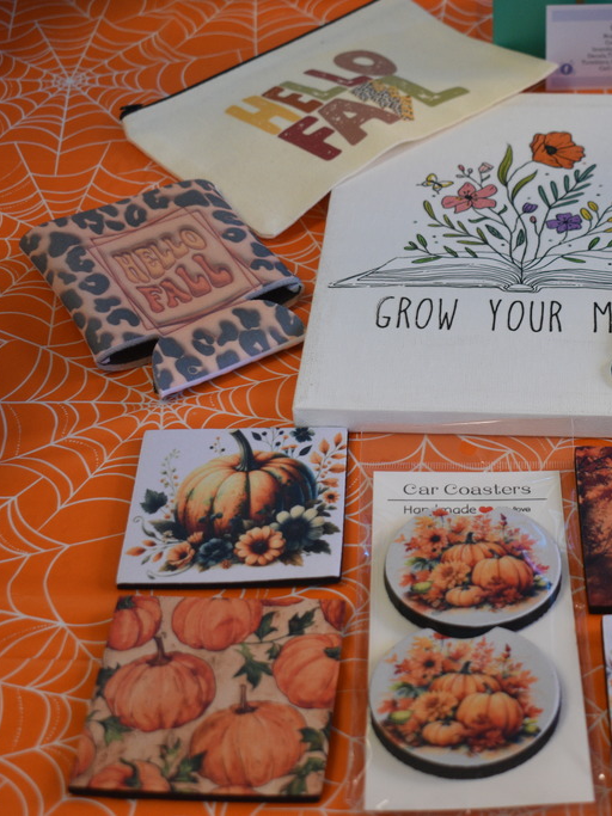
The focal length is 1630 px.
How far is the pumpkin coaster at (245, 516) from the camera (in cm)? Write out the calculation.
Opposite edges: (128, 510), (343, 509)
Physical size ≈ 9.1 cm
Size in the image = √((343 - 128)² + (510 - 509)²) = 215 px
Distance from the camera = focal length · physical size / size in the image = 1630 · 9.1 / 215 = 69.0 cm
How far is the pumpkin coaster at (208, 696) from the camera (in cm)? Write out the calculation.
Opposite edges: (91, 698), (335, 696)
Physical size ≈ 9.2 cm
Size in the image = √((335 - 91)² + (698 - 696)²) = 244 px
Distance from the camera = focal length · physical size / size in the image = 1630 · 9.2 / 244 = 61.5 cm
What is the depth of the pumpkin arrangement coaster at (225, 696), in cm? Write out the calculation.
Opposite edges: (91, 698), (335, 696)
Physical size ≈ 9.2 cm
Size in the image = √((335 - 91)² + (698 - 696)²) = 244 px
Distance from the camera = focal length · physical size / size in the image = 1630 · 9.2 / 244 = 61.5 cm
